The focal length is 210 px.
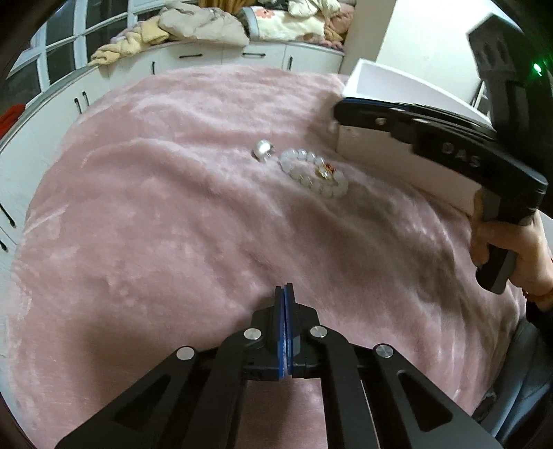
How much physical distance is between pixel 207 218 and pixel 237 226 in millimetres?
22

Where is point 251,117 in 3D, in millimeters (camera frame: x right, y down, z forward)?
(-31, -138, 214)

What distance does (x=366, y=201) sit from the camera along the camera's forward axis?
18.9cm

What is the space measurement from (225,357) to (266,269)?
2.97 inches

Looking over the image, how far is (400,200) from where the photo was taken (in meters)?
0.205

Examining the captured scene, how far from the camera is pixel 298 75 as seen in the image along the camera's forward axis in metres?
0.303

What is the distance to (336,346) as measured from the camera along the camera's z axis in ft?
0.239

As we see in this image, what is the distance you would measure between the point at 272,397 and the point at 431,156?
15.1cm

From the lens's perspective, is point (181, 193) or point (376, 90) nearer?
point (181, 193)

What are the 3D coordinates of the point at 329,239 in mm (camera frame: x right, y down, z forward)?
(38, 1, 154)

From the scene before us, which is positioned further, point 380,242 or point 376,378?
point 380,242

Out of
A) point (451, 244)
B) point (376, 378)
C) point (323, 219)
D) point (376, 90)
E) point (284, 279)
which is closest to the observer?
point (376, 378)

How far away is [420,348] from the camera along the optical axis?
123 millimetres

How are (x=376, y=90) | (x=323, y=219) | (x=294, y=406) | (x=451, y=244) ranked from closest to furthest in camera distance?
1. (x=294, y=406)
2. (x=323, y=219)
3. (x=451, y=244)
4. (x=376, y=90)

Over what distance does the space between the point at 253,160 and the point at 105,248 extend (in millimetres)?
145

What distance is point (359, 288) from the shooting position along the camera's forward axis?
0.463 ft

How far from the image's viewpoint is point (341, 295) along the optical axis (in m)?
0.137

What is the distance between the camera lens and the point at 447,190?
20.4 centimetres

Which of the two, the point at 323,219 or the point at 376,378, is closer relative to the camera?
the point at 376,378

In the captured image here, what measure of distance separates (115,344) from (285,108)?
30.0cm

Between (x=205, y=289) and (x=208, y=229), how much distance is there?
42 millimetres

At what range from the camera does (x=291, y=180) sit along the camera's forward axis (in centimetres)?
17.9

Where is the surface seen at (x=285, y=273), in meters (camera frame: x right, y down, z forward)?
(0.004, 0.023, 0.139)
